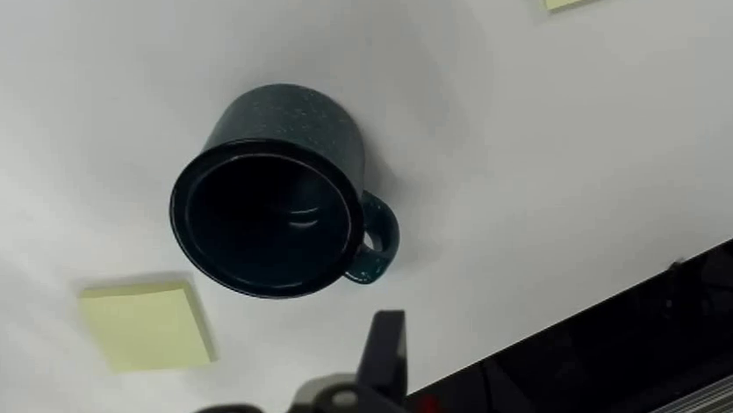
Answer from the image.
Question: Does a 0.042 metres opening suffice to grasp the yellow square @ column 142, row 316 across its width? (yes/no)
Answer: No.

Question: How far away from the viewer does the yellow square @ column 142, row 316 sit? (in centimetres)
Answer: 47.1

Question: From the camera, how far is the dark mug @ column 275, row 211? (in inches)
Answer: 16.2

